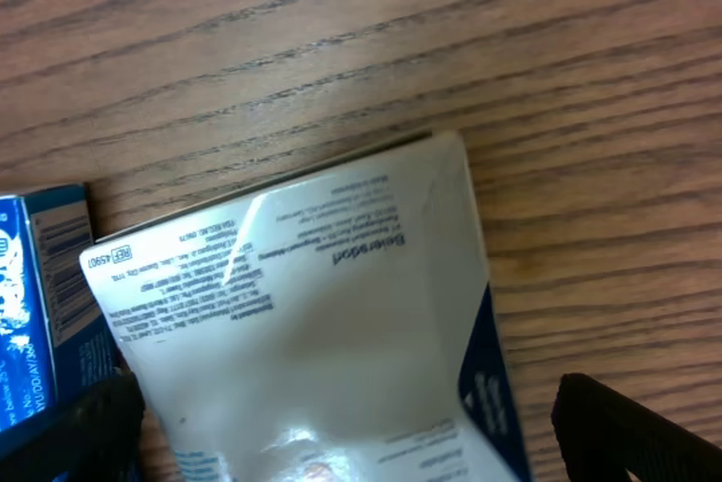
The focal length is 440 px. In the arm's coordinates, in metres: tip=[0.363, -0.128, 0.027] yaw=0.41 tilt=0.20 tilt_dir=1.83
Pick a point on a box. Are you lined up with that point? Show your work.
Box: pixel (15, 339)
Spot straight below the gripper: (341, 398)
Error right in the image ~ -0.074 m
Error up in the image ~ 0.010 m
Image right, in the arm's axes = (cos(yaw), sin(yaw)) = (cos(0.41), sin(0.41)) = (0.917, 0.399)
Image up, in the arm's axes = (-sin(yaw), cos(yaw)) = (-0.399, 0.917)
Move = error right * image right + error up * image up = -0.074 * (0.917, 0.399) + 0.010 * (-0.399, 0.917) = (-0.072, -0.020) m
New position = tip + move = (0.363, -0.128) + (-0.072, -0.020) = (0.291, -0.148) m
Distance to move = sqrt((-0.072)**2 + (-0.020)**2) = 0.075 m
Lined up (within 0.02 m)? 0.075 >= 0.02, so no
